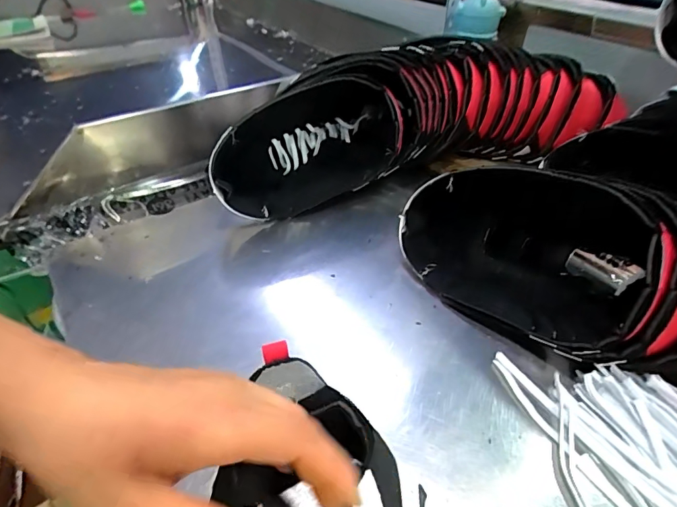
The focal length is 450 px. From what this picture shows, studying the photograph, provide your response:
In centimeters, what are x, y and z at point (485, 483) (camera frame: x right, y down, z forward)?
(10.0, 15.7, 30.6)

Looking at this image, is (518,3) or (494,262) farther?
(518,3)

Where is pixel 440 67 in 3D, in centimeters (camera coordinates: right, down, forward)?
(13.5, -24.5, 59.3)

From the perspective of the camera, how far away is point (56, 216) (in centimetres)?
55.8

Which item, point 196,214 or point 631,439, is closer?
point 631,439

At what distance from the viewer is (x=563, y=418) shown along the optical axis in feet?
1.115

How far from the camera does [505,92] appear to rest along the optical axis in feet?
1.877

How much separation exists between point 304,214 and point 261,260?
95 mm

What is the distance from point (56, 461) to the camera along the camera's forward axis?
0.566 ft

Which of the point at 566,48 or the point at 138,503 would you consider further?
the point at 566,48

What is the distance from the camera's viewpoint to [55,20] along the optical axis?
152.9 centimetres

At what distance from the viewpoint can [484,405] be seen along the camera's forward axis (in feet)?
1.161

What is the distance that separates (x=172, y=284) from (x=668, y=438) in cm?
44.9

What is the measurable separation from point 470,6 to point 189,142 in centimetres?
47.8

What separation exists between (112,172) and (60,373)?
1.513ft

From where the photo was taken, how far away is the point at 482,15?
2.261 ft

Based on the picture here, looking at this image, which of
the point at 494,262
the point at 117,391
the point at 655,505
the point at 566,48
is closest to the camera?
the point at 117,391

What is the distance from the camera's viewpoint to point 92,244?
1.755ft

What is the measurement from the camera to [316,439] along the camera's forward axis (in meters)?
0.189

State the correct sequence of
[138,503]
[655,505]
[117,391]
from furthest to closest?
[655,505]
[117,391]
[138,503]

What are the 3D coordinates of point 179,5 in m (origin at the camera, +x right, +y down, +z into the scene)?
(-0.616, -0.956, 1.736)

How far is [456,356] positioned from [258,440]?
9.82 inches

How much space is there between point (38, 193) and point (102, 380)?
45.5cm
